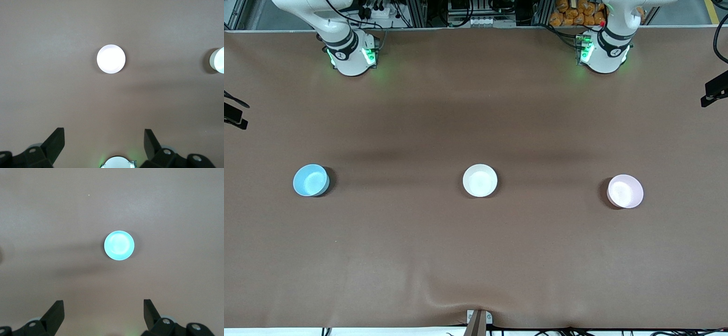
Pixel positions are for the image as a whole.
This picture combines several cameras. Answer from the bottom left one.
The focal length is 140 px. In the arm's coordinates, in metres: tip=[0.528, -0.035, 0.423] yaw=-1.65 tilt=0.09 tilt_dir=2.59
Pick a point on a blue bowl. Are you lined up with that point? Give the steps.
Blue bowl: pixel (119, 245)
Where the gripper would land: (113, 247)
Error right in the picture ≈ 0.026 m
Error up in the picture ≈ 0.008 m
Picture right, in the arm's axes = (cos(yaw), sin(yaw)) = (cos(-1.65), sin(-1.65)) = (-0.079, -0.997)
Picture up, in the arm's axes = (-sin(yaw), cos(yaw)) = (0.997, -0.079)
Move = error right * picture right + error up * picture up = 0.026 * (-0.079, -0.997) + 0.008 * (0.997, -0.079) = (0.006, -0.027) m
Target = tip + move = (0.528, -0.035) + (0.006, -0.027) = (0.534, -0.062) m
Distance to move = sqrt(0.006^2 + (-0.027)^2) = 0.028 m
Lined up (within 0.02 m)? 0.028 >= 0.02, so no
